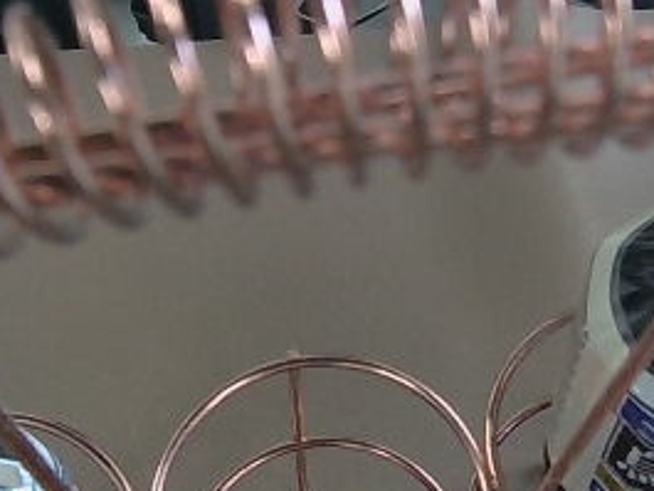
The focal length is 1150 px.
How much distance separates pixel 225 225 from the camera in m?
0.46

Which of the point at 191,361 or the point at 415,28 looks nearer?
the point at 415,28

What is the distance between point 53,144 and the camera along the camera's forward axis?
9.1cm

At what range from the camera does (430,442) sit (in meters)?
0.41

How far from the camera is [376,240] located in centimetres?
45.9

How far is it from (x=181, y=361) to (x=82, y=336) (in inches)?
1.55

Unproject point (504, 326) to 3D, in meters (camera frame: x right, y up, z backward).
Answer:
(0.068, -0.031, -0.437)

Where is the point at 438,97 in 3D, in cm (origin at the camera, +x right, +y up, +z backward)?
(0.9, 1.2, -9.4)

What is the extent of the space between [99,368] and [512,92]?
13.94 inches

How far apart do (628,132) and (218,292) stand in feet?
1.17

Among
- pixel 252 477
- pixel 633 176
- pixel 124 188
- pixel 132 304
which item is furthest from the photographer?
pixel 633 176

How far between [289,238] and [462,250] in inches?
2.72

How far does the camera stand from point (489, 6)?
99 millimetres

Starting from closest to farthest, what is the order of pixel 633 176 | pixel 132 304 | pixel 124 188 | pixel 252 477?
pixel 124 188, pixel 252 477, pixel 132 304, pixel 633 176

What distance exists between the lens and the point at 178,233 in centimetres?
46.1

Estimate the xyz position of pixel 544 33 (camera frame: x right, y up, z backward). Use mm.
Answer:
(18, 18, -97)

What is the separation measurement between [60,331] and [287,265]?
9.0cm

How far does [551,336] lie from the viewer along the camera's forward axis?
43.5 cm

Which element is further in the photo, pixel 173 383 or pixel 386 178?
pixel 386 178

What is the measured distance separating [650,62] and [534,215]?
37.5cm

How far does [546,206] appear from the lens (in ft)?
1.54

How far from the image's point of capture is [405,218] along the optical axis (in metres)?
0.47
